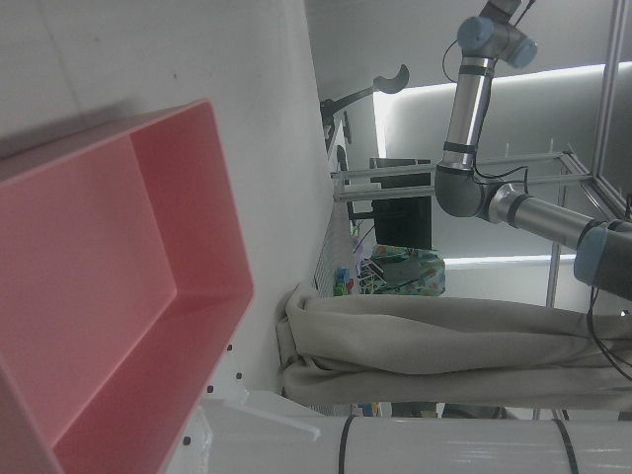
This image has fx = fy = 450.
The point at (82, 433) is 0.016 meters above the work surface.
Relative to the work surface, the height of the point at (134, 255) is 0.000 meters.
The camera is 0.300 meters above the work surface.
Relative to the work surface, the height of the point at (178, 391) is 0.079 meters.
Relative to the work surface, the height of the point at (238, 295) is 0.081 meters.
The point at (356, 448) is 0.213 meters above the work surface.
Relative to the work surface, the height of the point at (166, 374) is 0.056 meters.
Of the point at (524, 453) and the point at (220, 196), the point at (220, 196) is lower.
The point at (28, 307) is 0.000 meters above the work surface.
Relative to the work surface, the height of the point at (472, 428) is 0.354 meters.
